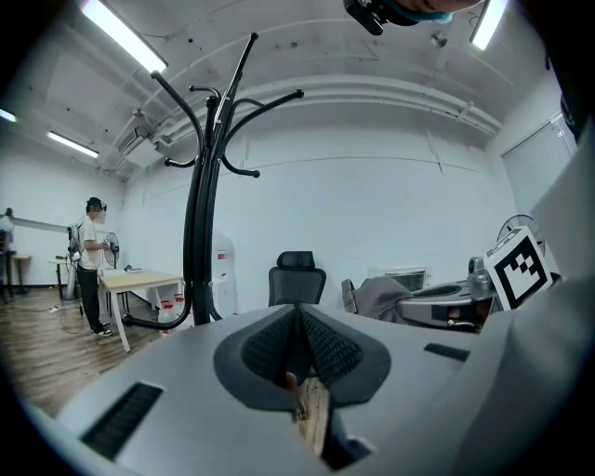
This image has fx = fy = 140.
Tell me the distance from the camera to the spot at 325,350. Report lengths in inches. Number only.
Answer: 2.9
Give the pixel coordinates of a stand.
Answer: 199,231
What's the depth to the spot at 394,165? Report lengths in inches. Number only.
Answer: 52.8
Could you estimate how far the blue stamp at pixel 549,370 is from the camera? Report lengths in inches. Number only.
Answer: no blue stamp in view
